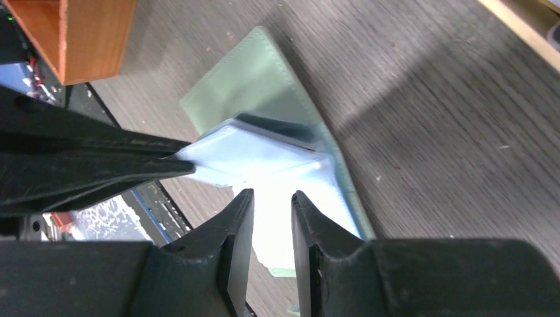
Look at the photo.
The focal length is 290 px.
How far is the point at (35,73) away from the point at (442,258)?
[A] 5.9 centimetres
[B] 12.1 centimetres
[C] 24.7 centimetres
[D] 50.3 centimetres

[D]

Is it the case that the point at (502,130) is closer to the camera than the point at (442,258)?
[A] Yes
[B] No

[B]

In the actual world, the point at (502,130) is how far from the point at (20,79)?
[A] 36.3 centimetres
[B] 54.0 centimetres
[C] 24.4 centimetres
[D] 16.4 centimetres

[B]

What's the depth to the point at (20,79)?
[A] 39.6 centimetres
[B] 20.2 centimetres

[A]

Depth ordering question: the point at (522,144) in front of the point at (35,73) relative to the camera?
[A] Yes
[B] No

[A]

